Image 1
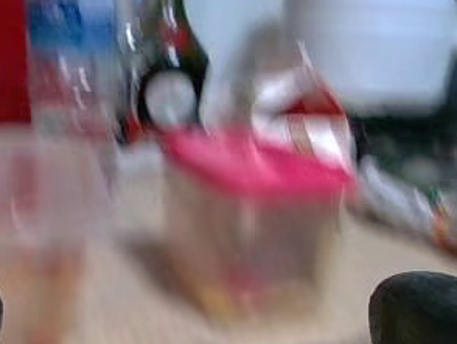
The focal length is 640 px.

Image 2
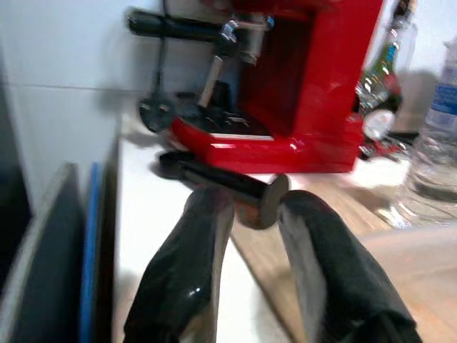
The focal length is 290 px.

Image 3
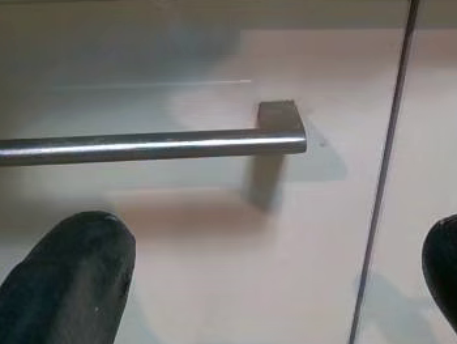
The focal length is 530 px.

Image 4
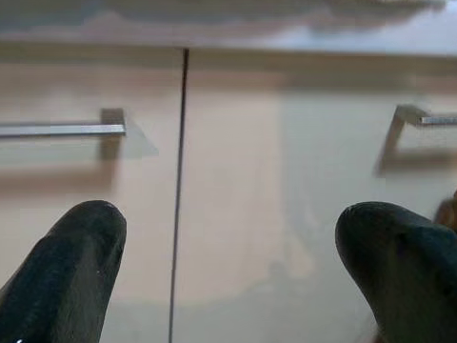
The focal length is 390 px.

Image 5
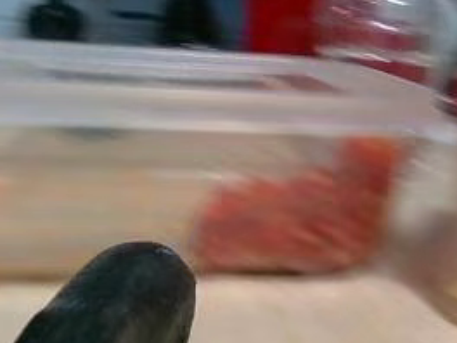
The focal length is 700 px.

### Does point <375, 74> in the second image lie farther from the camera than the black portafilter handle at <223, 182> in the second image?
yes

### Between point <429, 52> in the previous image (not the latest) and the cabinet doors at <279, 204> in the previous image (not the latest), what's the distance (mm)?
175

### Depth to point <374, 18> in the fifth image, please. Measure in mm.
339

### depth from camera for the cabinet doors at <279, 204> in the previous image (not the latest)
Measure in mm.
376

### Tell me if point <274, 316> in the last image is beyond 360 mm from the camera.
no

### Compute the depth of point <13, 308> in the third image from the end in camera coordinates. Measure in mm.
66

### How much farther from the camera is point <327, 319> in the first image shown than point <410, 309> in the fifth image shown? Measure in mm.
140

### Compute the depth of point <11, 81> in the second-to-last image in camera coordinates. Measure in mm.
240

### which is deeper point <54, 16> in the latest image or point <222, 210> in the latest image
point <54, 16> in the latest image

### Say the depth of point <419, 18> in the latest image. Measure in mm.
335

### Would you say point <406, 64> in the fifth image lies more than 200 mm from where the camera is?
yes

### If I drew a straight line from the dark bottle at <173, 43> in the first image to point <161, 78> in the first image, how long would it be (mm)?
47

